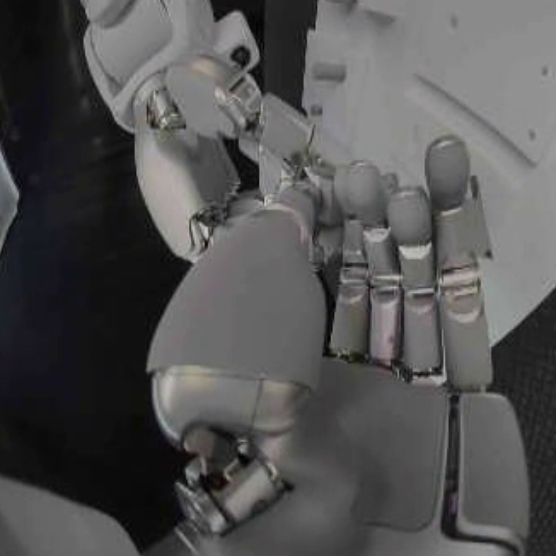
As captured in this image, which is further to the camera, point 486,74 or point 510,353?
point 510,353

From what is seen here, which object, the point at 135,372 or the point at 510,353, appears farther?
the point at 135,372

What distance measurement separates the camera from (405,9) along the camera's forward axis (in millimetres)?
115

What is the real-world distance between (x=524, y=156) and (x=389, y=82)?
0.131 meters

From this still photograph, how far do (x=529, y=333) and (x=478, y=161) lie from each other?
0.108 meters

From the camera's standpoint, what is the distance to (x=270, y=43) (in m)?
0.487

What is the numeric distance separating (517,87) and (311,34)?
28.8cm

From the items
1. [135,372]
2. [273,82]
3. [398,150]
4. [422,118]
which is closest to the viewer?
[422,118]

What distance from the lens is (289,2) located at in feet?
1.056

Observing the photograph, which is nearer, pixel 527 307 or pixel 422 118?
pixel 527 307

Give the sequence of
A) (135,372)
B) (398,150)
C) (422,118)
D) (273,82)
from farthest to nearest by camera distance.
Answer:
(135,372) > (273,82) > (398,150) > (422,118)

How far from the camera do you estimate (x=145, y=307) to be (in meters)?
0.828

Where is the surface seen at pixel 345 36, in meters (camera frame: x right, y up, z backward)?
(0.069, 0.221, -0.199)

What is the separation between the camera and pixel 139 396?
664mm

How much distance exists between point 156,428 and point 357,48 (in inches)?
32.79

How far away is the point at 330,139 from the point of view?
280mm

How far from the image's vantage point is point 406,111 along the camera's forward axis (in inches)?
6.07

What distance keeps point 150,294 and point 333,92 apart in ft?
2.833

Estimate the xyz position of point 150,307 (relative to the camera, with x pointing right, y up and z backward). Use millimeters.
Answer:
(-476, -101, -827)

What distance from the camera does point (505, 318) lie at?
0.117m

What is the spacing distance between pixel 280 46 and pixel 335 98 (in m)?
0.312

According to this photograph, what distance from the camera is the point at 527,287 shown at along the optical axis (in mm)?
94

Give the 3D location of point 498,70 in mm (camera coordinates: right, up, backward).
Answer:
(121, 90, -68)
